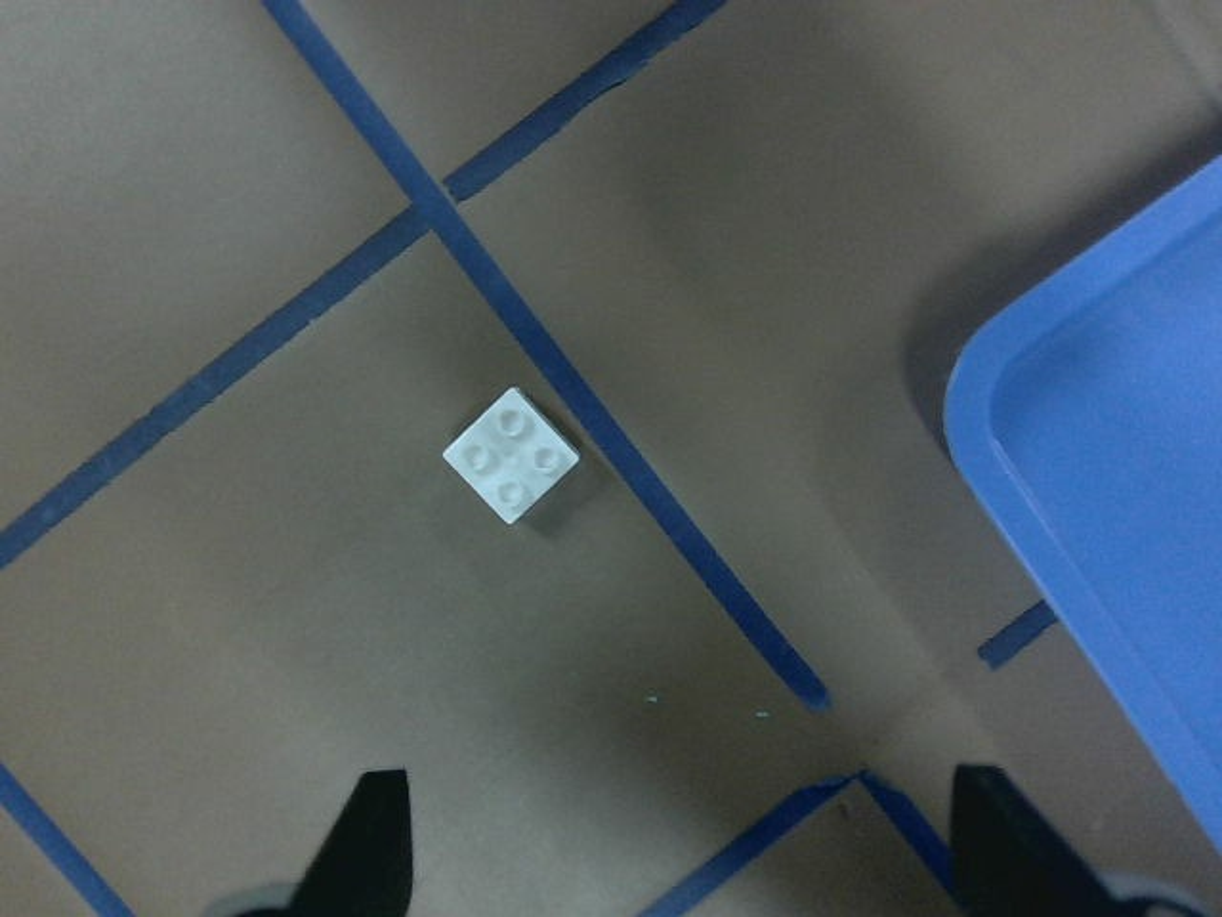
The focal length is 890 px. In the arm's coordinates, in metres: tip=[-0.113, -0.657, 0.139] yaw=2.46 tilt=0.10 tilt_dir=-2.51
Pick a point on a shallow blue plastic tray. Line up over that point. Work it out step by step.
Shallow blue plastic tray: at (1083, 400)
Where the gripper would land: (645, 618)
Error right in the image ~ 0.152 m
Error up in the image ~ 0.073 m
Image right, in the arm's axes = (cos(yaw), sin(yaw)) = (cos(2.46), sin(2.46)) = (-0.777, 0.630)
Image up, in the arm's axes = (-sin(yaw), cos(yaw)) = (-0.630, -0.777)
Move = error right * image right + error up * image up = 0.152 * (-0.777, 0.630) + 0.073 * (-0.630, -0.777) = (-0.164, 0.039) m
Goal = tip + move = (-0.113, -0.657) + (-0.164, 0.039) = (-0.277, -0.618) m
Distance to move = sqrt((-0.164)**2 + 0.039**2) = 0.169 m
Lined up to begin with (within 0.02 m)? 0.169 >= 0.02, so no
